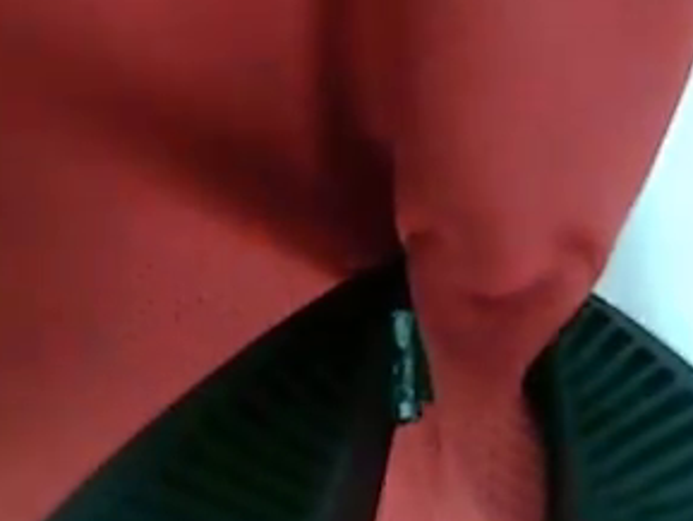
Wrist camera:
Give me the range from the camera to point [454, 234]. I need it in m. 0.123 metres, roughly.
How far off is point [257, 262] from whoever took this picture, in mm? Looks like 140 millimetres.
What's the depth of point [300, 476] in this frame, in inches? Point [300, 476] sits about 3.8 inches away.
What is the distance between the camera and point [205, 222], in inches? Depth: 5.4 inches.
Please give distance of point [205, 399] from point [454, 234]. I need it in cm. About 3.3 centimetres.
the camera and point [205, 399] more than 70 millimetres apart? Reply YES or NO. YES
